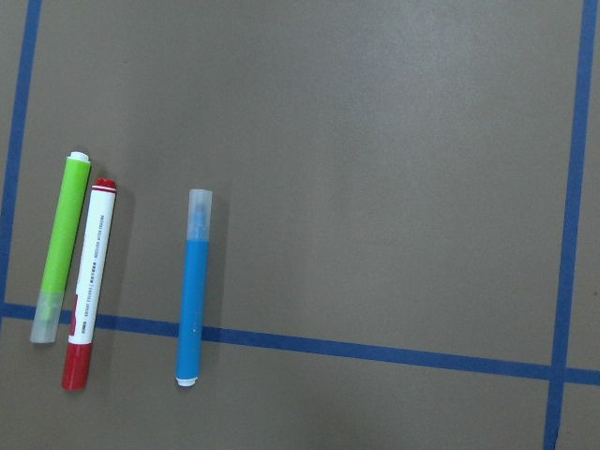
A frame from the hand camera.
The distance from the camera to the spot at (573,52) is 30 cm.
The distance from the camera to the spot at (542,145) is 30 cm.
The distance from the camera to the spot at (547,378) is 29 cm.
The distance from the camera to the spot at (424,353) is 30 cm.
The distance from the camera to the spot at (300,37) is 31 cm.
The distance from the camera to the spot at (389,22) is 31 cm.
